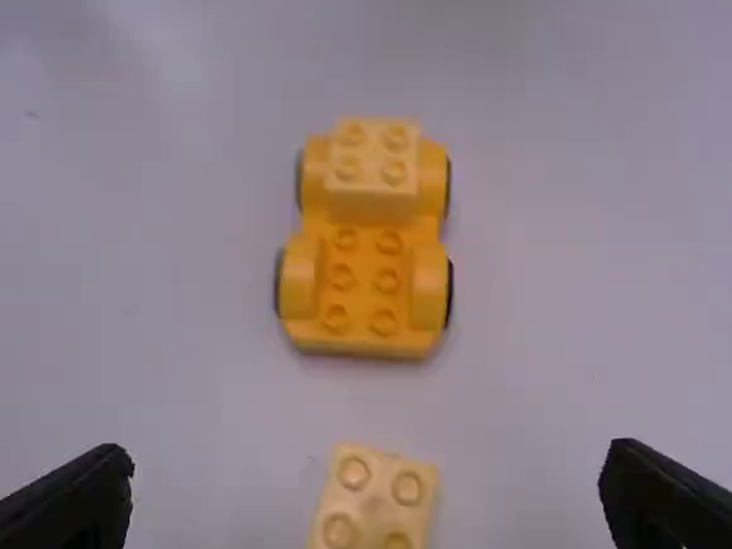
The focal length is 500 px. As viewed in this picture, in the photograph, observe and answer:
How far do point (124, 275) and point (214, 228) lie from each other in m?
0.040

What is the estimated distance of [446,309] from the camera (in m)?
0.178

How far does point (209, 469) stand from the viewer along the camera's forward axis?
0.532 ft

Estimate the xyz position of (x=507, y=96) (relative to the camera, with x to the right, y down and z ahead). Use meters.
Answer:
(0.072, -0.090, 0.253)

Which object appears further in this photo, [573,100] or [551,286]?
[573,100]

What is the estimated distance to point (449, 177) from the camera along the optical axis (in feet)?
0.672

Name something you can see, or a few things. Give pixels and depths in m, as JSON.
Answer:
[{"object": "lighter yellow brick", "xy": [373, 170], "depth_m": 0.179}, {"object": "loose brick", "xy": [371, 518], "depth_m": 0.138}]

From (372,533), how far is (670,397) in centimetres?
11.9

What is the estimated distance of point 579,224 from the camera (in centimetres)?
21.3

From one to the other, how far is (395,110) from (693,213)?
0.471 feet

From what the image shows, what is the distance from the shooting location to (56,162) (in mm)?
228

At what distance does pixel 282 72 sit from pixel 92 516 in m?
0.230

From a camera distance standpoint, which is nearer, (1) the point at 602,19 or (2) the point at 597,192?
(2) the point at 597,192

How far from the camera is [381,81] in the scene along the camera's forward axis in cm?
25.7

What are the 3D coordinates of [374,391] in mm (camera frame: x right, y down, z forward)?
(3, 42, 176)

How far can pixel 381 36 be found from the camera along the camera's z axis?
27.5 cm

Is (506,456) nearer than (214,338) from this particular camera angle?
Yes

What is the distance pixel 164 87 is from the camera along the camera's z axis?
0.831ft
